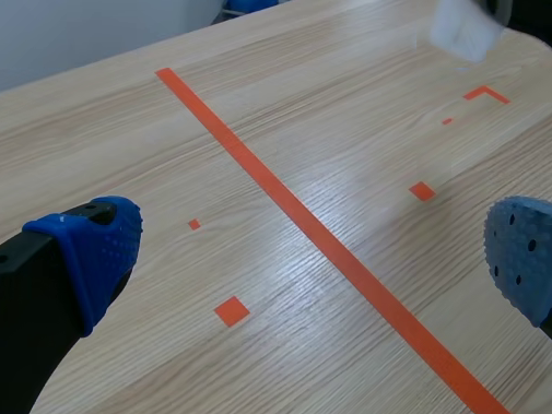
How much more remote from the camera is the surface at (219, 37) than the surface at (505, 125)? Estimated 10.2cm.
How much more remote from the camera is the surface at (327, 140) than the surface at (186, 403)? Estimated 16.9cm.
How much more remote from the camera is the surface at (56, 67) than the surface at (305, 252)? Estimated 67.4cm.
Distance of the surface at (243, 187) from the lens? 40.9cm or so.
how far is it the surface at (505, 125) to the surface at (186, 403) Somewhere around 43.6cm.
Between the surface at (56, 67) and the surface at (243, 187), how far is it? About 86.7cm.
